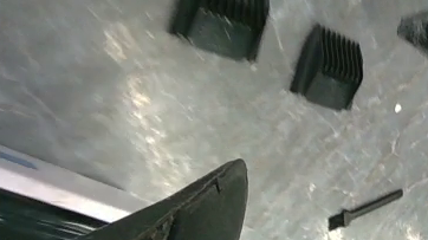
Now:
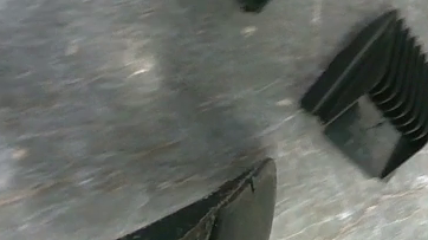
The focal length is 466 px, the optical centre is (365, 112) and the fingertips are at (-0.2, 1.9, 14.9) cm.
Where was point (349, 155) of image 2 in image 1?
[324, 104]
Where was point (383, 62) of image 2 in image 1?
[322, 54]
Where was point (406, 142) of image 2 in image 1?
[352, 86]
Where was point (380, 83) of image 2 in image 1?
[325, 64]
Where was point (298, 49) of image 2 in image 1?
[278, 66]
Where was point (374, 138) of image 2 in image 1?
[334, 91]
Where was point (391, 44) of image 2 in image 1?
[322, 43]
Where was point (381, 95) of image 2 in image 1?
[328, 70]
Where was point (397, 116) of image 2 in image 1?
[342, 77]
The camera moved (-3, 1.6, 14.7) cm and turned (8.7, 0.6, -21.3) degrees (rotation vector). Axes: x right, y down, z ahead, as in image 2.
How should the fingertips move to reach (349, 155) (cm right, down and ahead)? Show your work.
In image 1: (324, 104)
Lens distortion: small
With the camera's turn undone = (324, 104) rotated by (-8.7, -0.6, 21.3) degrees = (312, 158)
Disparity in x = 312 - 349 = -37 px
Pixels from centre = 312 - 365 = -53 px
Depth = (focal length * move right - pixels from centre * move ahead) / disparity = (466 * (-3) - (-53) * 14.7) / (-37) = (-1398 - (-779.1)) / (-37) = -618.9 / (-37) = 16.7 cm
Right of the camera = (x - centre x) * depth / focal length = (349 - 365) * 16.7 / 466 = -0.6 cm
Down from the camera = (y - centre y) * depth / focal length = (155 - 112) * 16.7 / 466 = 1.5 cm
From the fingertips = (right, down, depth) - fingertips = (-0.6, 1.5, 16.7) - (-0.2, 1.9, 14.9) = (-0.4, -0.4, 1.8) cm
Between the fingers? maybe
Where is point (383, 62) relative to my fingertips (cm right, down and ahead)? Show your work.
In image 1: (322, 54)
Lens distortion: small
With the camera's turn undone = (322, 54) rotated by (-8.7, -0.6, 21.3) degrees = (328, 111)
Disparity in x = 328 - 383 = -55 px
Pixels from centre = 328 - 365 = -37 px
Depth = (focal length * move right - pixels from centre * move ahead) / disparity = (466 * (-3) - (-37) * 14.7) / (-55) = (-1398 - (-543.9)) / (-55) = -854.1 / (-55) = 15.5 cm
Right of the camera = (x - centre x) * depth / focal length = (383 - 365) * 15.5 / 466 = 0.6 cm
Down from the camera = (y - centre y) * depth / focal length = (62 - 112) * 15.5 / 466 = -1.7 cm
From the fingertips = (right, down, depth) - fingertips = (0.6, -1.7, 15.5) - (-0.2, 1.9, 14.9) = (0.8, -3.6, 0.6) cm
Between the fingers? no
